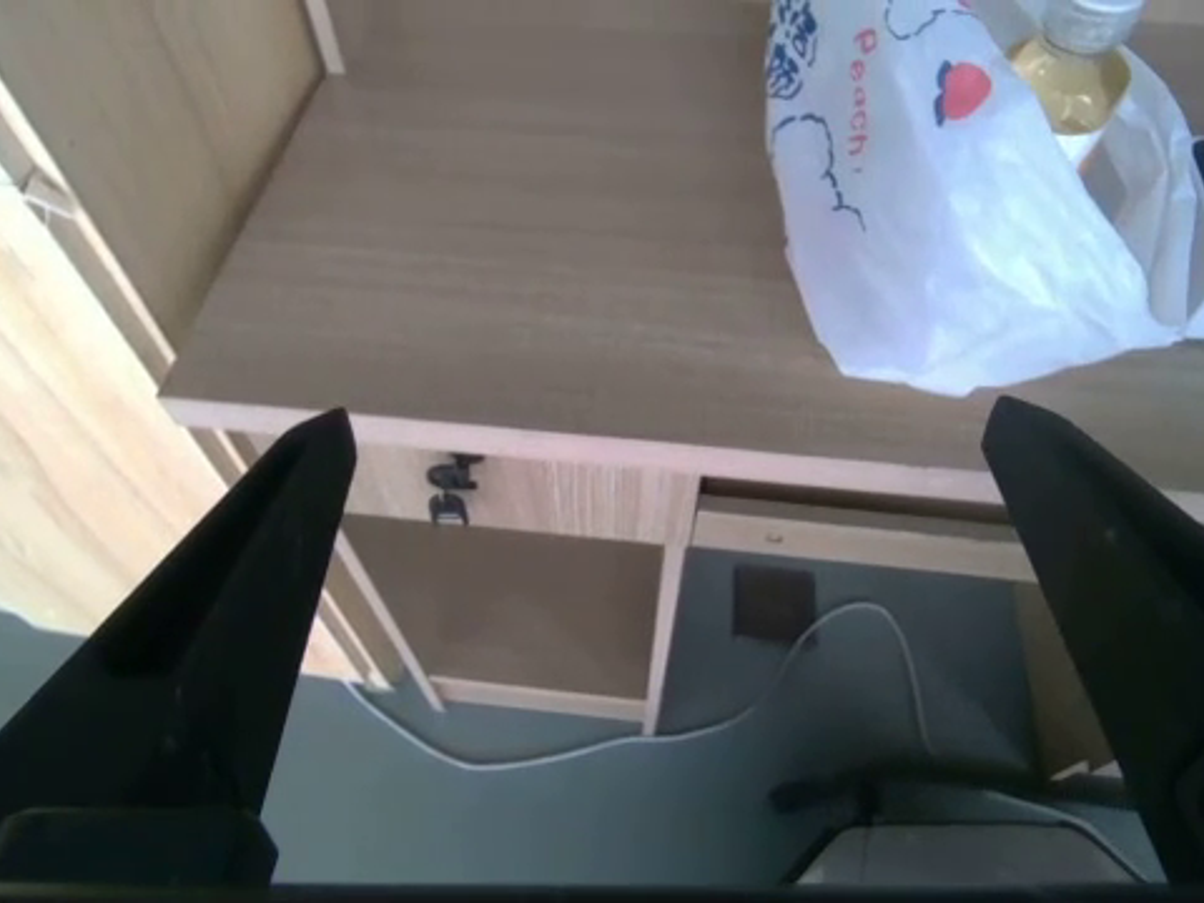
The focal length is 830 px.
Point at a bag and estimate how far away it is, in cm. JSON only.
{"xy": [976, 284], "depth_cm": 39.6}
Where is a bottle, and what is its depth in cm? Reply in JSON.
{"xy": [1072, 63], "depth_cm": 39.5}
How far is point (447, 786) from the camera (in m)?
1.053
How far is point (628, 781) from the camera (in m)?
1.050
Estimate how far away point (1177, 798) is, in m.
0.089
